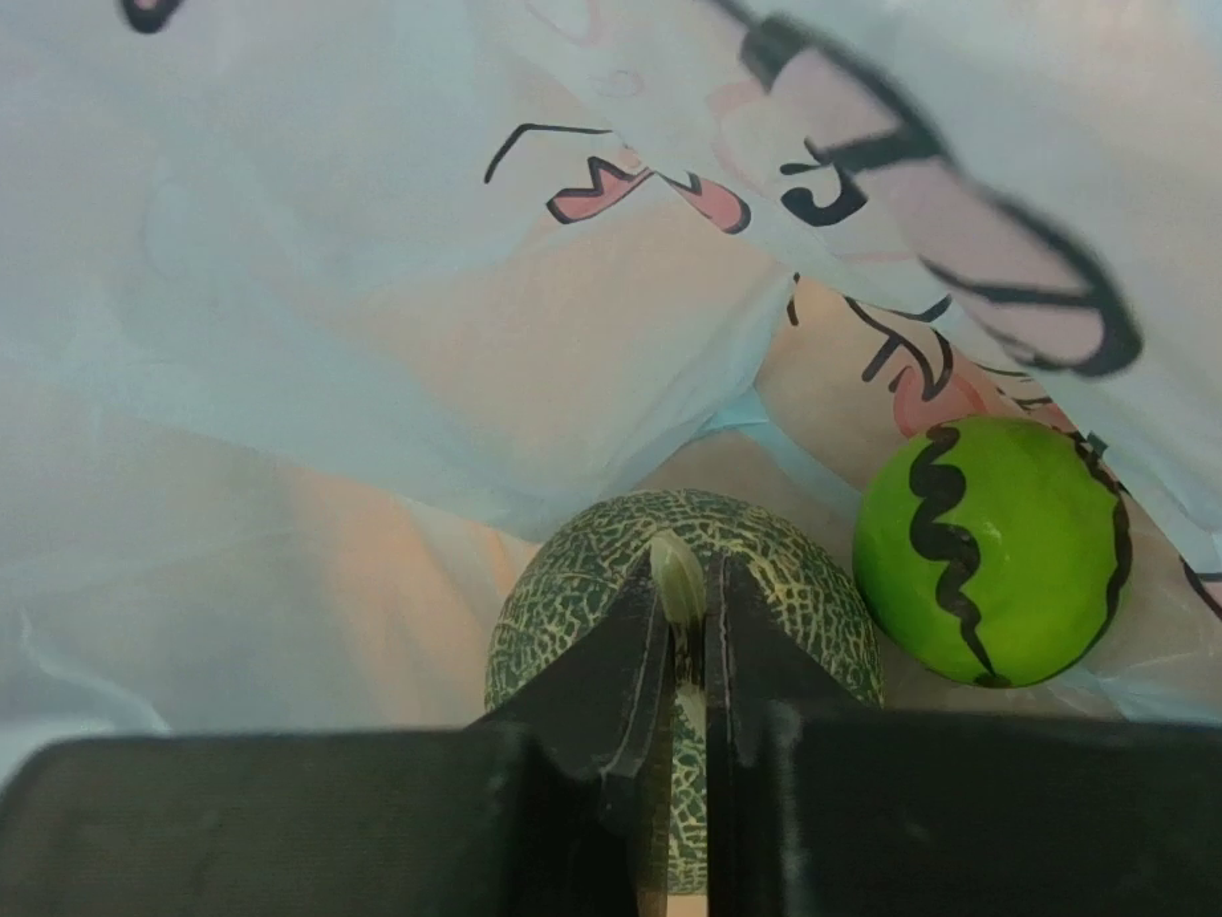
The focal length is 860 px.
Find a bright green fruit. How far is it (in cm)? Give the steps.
Location: (989, 551)
Edges: (868, 486), (1115, 610)
Size in pixels = sqrt((1115 - 868)^2 + (610 - 486)^2) = 276 px
Physical size: about 7.6 cm
Depth = focal length * physical size / size in pixels = 860 * 7.6 / 276 = 23.7 cm
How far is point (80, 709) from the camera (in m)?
0.303
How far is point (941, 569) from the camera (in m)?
0.231
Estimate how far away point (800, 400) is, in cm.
34.3
